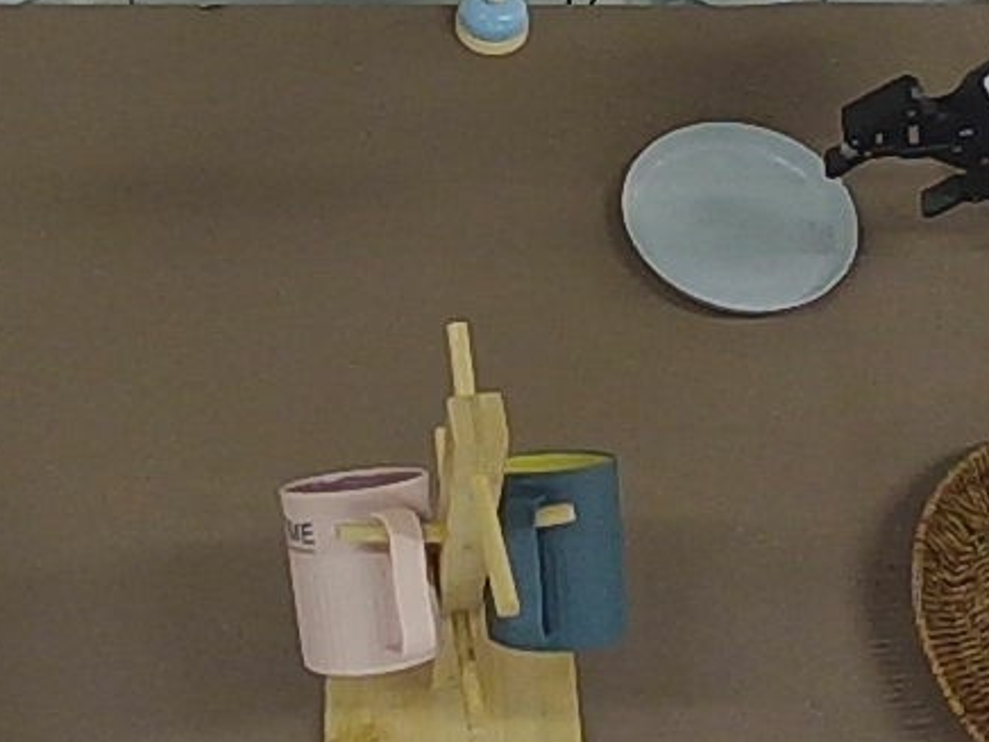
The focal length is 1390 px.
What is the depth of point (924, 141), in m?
0.95
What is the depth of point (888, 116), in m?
0.93
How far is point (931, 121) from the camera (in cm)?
93.0
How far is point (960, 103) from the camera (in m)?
0.92
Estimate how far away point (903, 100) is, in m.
0.92
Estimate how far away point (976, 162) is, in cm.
95.1
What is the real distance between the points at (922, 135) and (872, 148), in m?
0.03
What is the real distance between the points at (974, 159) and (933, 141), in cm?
3.9
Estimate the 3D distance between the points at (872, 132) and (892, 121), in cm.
1.9
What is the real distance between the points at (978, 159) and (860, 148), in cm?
7.7
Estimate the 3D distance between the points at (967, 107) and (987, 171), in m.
0.07
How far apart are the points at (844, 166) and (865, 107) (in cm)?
5.3
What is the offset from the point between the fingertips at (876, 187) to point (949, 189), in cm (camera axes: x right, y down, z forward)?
5.1, 0.2, -0.6
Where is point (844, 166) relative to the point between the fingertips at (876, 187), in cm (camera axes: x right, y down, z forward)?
-3.6, -1.3, -3.7
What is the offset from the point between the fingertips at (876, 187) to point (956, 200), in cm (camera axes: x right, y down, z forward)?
5.3, 1.1, -1.5
